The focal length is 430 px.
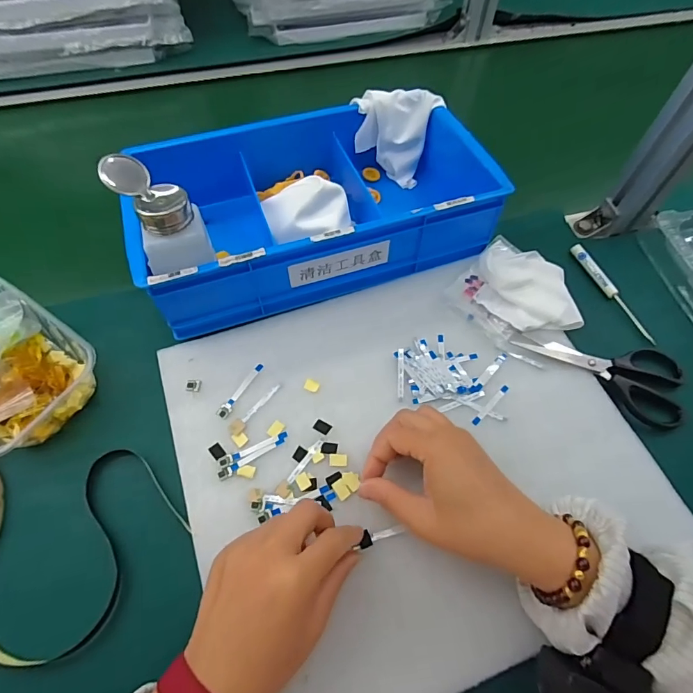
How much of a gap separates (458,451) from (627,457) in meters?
0.178

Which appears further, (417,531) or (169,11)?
(169,11)

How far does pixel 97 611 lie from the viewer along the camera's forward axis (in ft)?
1.027

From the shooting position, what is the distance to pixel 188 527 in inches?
13.28

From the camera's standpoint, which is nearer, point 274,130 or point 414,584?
point 414,584

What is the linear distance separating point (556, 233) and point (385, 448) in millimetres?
334

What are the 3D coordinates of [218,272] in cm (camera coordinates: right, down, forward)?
(-10.7, -6.2, 35.7)

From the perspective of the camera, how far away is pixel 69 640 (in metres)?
0.304

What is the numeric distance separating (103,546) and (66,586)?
36 mm

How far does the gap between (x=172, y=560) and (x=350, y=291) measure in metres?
0.281

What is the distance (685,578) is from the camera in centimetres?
26.5

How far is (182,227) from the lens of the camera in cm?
34.4

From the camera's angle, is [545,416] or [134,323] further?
[134,323]

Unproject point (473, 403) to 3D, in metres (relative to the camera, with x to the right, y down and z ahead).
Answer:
(0.114, 0.052, 0.385)

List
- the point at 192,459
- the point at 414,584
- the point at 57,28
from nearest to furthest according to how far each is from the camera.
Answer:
the point at 414,584, the point at 192,459, the point at 57,28

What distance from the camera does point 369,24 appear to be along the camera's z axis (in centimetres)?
69.5

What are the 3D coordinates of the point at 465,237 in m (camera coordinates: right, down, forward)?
(0.123, -0.113, 0.443)

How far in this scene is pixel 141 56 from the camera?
0.642m

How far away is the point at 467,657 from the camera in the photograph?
0.300 meters

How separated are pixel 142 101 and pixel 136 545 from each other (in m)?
0.690

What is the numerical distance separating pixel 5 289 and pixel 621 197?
0.623 m

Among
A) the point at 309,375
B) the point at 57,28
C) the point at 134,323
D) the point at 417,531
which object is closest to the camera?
the point at 417,531

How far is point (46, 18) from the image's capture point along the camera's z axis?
57.5 cm
